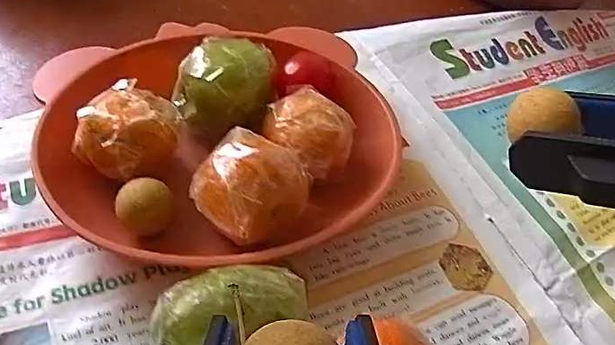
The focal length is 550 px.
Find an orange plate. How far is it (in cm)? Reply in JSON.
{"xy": [77, 192], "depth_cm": 20.7}
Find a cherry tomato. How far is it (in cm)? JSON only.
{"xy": [314, 72], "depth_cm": 24.8}
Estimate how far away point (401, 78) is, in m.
0.299
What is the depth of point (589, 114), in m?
0.154
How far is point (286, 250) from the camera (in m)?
0.191
